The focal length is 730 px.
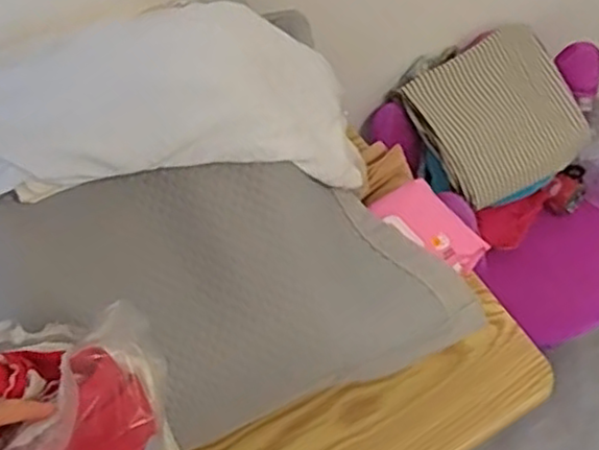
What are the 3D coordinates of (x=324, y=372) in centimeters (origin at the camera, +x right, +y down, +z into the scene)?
(2.4, 14.5, 73.2)

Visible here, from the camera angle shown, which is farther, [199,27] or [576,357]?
[576,357]

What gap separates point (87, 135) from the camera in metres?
0.671

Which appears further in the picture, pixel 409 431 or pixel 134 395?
pixel 409 431

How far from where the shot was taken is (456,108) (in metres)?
1.226

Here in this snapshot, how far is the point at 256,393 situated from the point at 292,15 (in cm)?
46.7

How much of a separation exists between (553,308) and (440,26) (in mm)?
553

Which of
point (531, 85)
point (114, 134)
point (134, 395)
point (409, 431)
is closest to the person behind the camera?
point (134, 395)

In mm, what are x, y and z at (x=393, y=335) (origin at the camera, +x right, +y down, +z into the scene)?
(92, 108, 721)

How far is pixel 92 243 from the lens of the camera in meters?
0.692

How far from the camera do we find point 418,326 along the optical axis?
28.65 inches

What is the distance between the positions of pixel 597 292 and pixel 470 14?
1.882 ft

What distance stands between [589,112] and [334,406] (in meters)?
0.810

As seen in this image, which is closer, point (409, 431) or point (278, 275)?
point (278, 275)

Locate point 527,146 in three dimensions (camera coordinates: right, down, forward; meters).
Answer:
(0.383, -0.132, 1.221)

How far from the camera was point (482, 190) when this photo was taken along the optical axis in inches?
47.75

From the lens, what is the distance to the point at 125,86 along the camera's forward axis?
2.215 feet

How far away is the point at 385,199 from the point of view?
83.0 centimetres

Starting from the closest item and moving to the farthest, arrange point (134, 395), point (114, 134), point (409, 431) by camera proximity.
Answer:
1. point (134, 395)
2. point (114, 134)
3. point (409, 431)

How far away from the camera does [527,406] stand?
78.7 cm

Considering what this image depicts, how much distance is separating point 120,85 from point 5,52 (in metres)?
0.137

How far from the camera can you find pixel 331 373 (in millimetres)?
739

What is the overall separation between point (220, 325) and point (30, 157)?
0.770 ft
